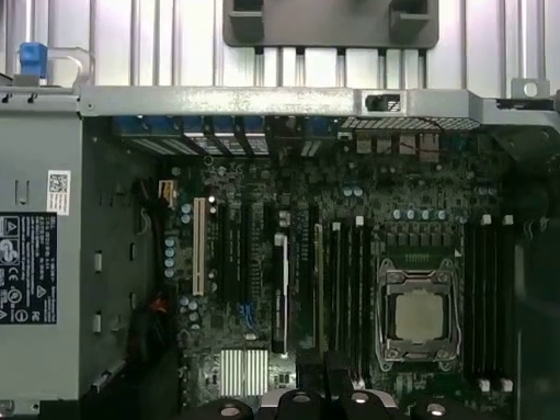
<question>Is the point at x=538, y=103 set back farther from the camera than the point at x=166, y=152?</question>
<answer>No</answer>
<question>In this picture, how far from the camera is the point at x=163, y=237 (mm)? A rough figure will do. Write numbers in words.</question>
<answer>Three hundred ninety-six millimetres</answer>
<question>What's the depth to the point at x=238, y=217 (mm)? A rough figure will do. Write numbers in words.</question>
<answer>Three hundred ninety-six millimetres</answer>
<question>Guess how far the point at x=13, y=47 is from the lens. In mm, please. A rough figure will do. Write numbers in words.</question>
<answer>Four hundred eighteen millimetres</answer>
<question>distance camera the point at x=404, y=182
In mm, please. A rough figure will do. Write numbers in words.</question>
<answer>Three hundred ninety-six millimetres</answer>
<question>What's the depth to the point at x=427, y=208 (mm)? A rough figure will do. Write numbers in words.</question>
<answer>Three hundred ninety-six millimetres</answer>
